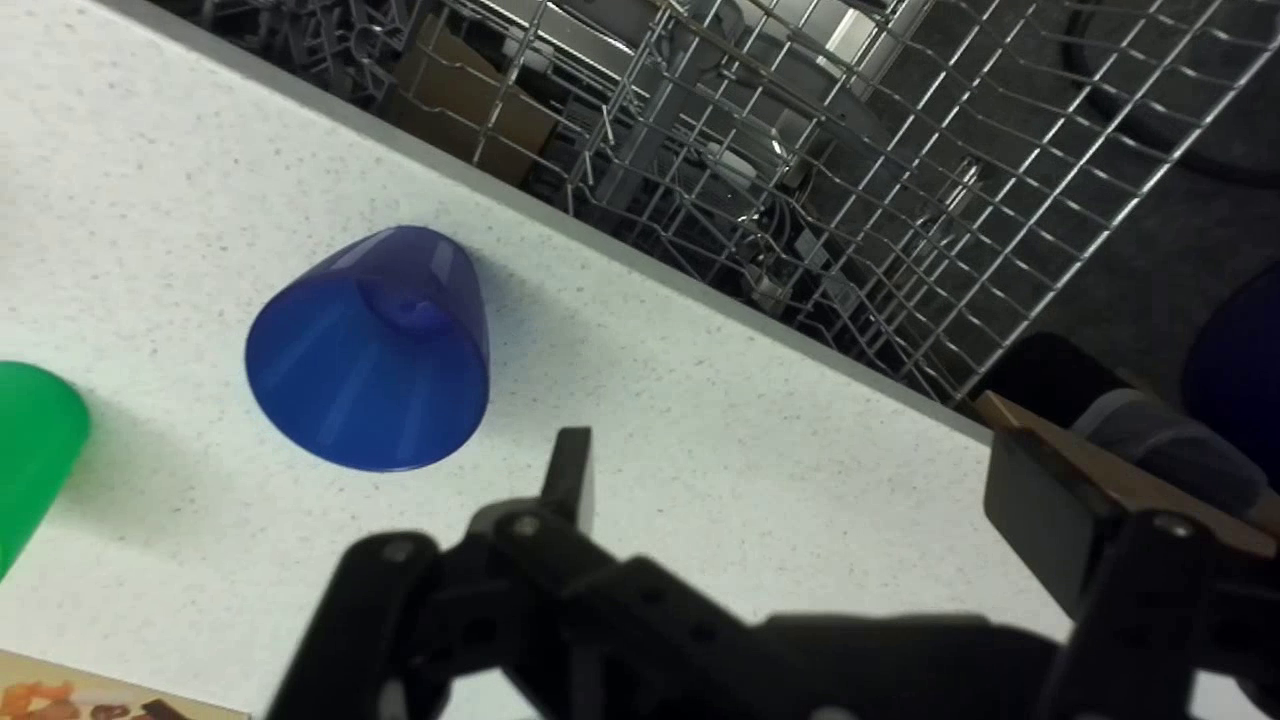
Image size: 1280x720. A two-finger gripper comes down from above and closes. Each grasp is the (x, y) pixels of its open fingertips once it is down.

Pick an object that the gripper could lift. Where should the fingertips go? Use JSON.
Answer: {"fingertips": [[261, 284], [504, 391]]}

